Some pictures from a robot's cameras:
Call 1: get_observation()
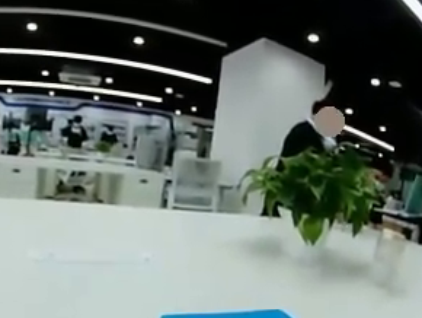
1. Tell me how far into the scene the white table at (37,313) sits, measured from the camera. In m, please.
roughly 0.32m
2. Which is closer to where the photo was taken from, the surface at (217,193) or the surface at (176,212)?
the surface at (176,212)
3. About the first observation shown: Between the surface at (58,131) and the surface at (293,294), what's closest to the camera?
the surface at (293,294)
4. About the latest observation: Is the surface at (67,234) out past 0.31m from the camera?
yep
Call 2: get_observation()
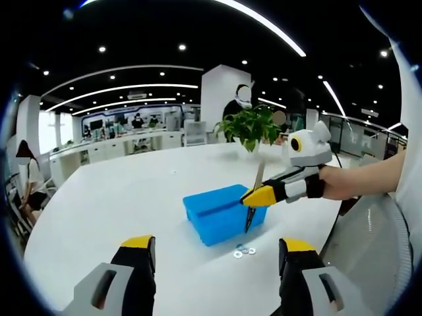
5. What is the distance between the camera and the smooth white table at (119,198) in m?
roughly 0.37m
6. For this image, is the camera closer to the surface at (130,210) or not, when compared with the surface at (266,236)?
nope
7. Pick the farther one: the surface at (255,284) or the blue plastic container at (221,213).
the blue plastic container at (221,213)
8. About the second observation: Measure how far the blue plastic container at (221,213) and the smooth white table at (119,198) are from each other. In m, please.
roughly 0.34m
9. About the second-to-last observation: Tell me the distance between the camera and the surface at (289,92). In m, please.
roughly 3.50m
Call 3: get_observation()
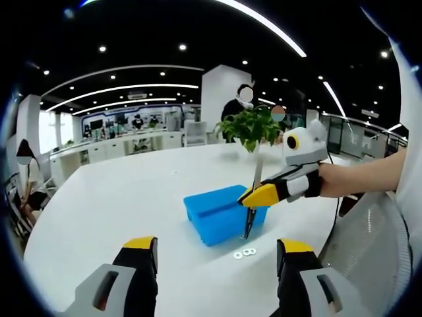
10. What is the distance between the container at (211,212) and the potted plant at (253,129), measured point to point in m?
roughly 0.54m
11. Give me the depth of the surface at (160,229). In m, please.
roughly 0.27m
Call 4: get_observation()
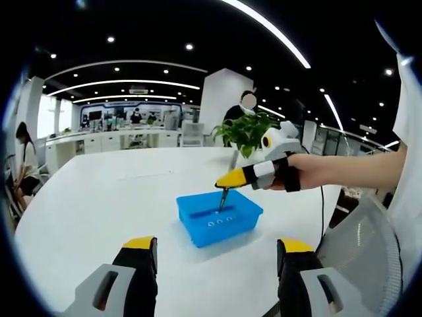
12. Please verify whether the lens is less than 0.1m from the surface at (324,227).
nope
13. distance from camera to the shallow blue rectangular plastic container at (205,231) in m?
roughly 0.23m
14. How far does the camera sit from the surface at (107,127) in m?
roughly 3.81m
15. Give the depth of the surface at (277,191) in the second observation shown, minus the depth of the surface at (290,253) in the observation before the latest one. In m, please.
0.11m
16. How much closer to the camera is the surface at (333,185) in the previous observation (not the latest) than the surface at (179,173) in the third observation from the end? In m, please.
0.41m
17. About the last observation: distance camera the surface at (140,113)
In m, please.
roughly 4.29m
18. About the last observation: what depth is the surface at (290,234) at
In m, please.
roughly 0.29m
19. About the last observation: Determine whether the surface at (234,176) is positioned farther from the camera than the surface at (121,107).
nope
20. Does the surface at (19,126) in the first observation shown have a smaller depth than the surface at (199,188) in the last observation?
nope
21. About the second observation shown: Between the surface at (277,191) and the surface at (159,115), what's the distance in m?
roughly 5.40m
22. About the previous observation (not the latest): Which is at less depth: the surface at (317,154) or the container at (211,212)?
the surface at (317,154)
